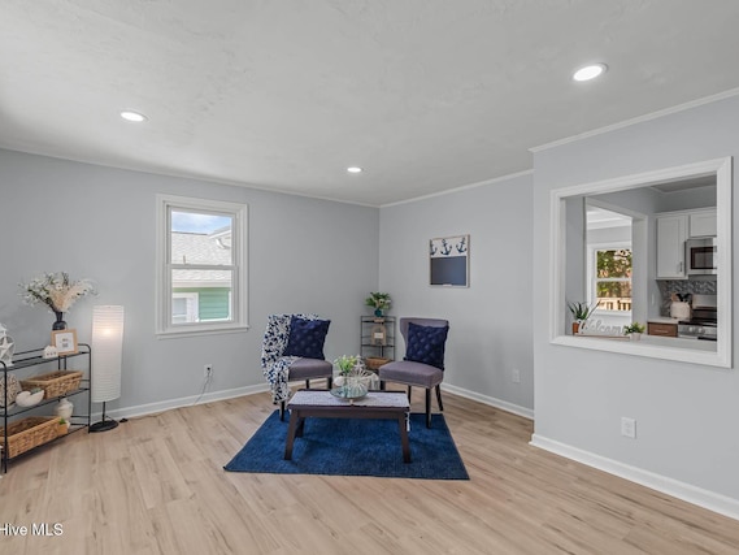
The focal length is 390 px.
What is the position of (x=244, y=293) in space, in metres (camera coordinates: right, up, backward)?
(-1.51, -0.19, -4.62)

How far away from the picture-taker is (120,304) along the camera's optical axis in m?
3.78

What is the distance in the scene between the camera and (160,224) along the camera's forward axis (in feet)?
13.2

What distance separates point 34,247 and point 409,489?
3736 mm

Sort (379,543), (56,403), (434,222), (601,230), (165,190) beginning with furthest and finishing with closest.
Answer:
(601,230) → (434,222) → (165,190) → (56,403) → (379,543)

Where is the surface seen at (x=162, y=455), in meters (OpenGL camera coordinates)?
(-1.64, -1.41, -3.02)

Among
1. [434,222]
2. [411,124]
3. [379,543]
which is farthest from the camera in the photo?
[434,222]

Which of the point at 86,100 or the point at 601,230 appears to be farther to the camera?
the point at 601,230

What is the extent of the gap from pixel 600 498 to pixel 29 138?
16.2 ft

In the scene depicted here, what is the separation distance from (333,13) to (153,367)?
3.77m

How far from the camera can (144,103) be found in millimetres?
2431

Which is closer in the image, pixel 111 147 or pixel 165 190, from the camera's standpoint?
pixel 111 147

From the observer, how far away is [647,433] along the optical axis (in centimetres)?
267

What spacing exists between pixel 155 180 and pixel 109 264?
3.22 ft

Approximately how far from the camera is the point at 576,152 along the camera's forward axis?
3061mm

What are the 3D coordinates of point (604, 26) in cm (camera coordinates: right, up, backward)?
(103, 110, -172)

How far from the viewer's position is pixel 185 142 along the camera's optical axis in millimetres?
3129

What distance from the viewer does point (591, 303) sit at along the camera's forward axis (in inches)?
266

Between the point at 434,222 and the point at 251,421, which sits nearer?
the point at 251,421

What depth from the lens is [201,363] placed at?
4291 mm

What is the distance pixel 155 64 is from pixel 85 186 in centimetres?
230

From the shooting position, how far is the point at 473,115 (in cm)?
264

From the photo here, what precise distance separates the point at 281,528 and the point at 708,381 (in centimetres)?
270
